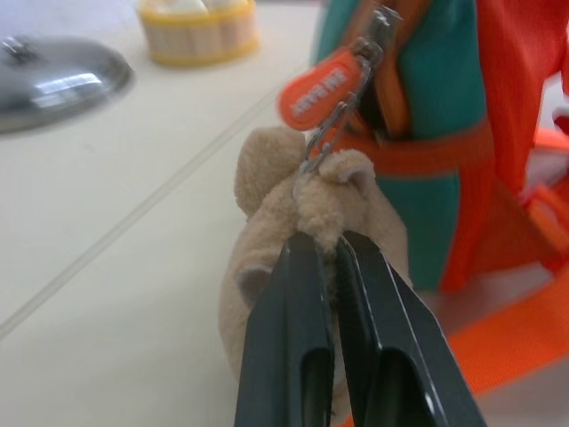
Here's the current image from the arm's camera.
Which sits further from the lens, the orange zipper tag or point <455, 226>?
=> It's point <455, 226>.
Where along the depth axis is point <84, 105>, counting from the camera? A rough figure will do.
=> About 391mm.
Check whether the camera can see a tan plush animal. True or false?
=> true
